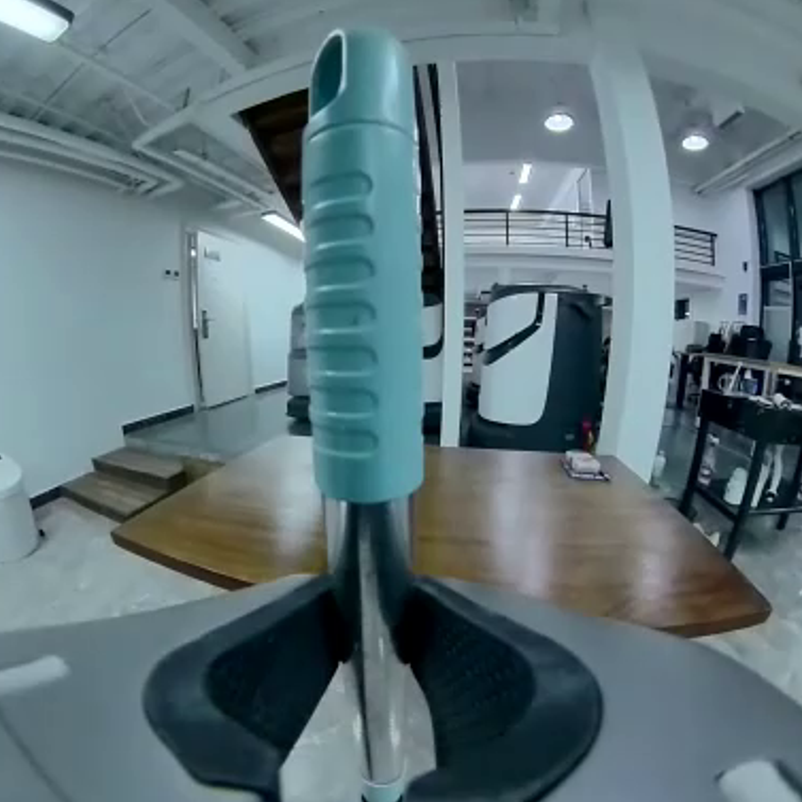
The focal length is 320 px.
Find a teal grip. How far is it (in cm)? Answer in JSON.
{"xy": [362, 307], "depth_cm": 6.0}
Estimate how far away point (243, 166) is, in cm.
250.3
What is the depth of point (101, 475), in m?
2.054
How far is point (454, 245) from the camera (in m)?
1.487
